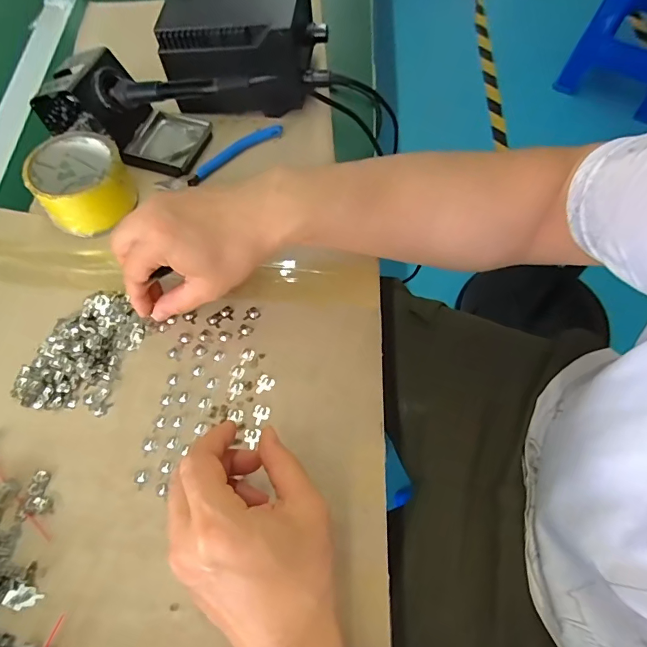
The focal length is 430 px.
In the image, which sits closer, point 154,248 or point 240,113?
point 154,248

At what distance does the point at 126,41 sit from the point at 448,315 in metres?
0.599

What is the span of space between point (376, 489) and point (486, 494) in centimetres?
17.3

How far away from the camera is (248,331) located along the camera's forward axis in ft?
1.223

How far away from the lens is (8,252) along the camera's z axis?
0.409 m

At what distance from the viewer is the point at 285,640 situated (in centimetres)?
19.4

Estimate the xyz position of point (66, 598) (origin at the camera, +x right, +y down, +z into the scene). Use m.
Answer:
(-0.180, 0.192, 0.271)

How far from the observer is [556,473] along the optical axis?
34.0cm

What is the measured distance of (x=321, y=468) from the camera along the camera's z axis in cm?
31.0

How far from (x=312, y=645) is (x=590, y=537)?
217mm

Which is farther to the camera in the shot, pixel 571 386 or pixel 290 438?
pixel 571 386

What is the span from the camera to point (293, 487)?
244 mm

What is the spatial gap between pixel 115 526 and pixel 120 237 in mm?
218

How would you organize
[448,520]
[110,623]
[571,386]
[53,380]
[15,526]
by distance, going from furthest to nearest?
1. [571,386]
2. [448,520]
3. [53,380]
4. [15,526]
5. [110,623]

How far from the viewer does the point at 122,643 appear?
0.841ft

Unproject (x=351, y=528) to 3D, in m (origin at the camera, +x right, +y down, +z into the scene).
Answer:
(0.020, 0.146, 0.289)

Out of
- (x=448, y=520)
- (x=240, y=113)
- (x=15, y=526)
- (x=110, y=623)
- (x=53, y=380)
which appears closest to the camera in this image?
(x=110, y=623)

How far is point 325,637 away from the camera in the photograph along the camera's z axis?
0.204m

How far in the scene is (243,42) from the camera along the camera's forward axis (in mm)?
450

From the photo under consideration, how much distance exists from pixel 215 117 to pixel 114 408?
13.54 inches

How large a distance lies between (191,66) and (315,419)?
0.386m

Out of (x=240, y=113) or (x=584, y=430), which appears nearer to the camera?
(x=584, y=430)

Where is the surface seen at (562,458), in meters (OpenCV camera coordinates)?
(0.188, 0.108, 0.336)
